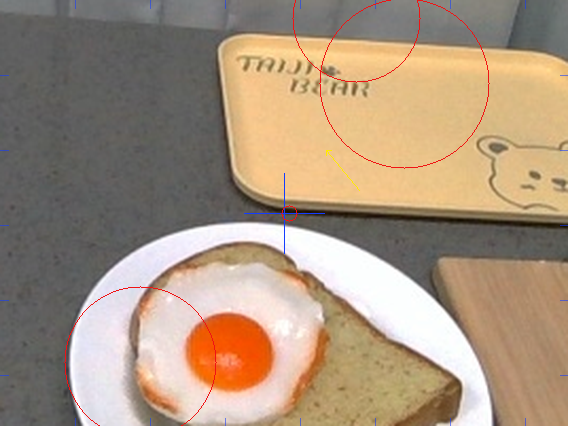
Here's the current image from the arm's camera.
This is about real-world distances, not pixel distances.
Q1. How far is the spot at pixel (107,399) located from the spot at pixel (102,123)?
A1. I'd say 27.6 cm.

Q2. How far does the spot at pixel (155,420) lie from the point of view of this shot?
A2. I'd estimate 39.6 cm.

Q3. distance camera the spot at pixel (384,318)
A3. Estimated at 47.1 cm.

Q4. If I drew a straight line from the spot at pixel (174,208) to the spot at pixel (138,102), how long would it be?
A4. It comes to 13.1 cm.

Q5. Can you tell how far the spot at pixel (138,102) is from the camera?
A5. About 64.4 cm.

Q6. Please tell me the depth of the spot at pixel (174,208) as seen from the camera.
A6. Its depth is about 55.0 cm.

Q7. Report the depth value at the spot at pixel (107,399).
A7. That's 39.1 cm.

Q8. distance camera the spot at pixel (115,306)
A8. Somewhere near 43.3 cm.

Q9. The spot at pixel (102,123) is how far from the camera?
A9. I'd estimate 61.5 cm.

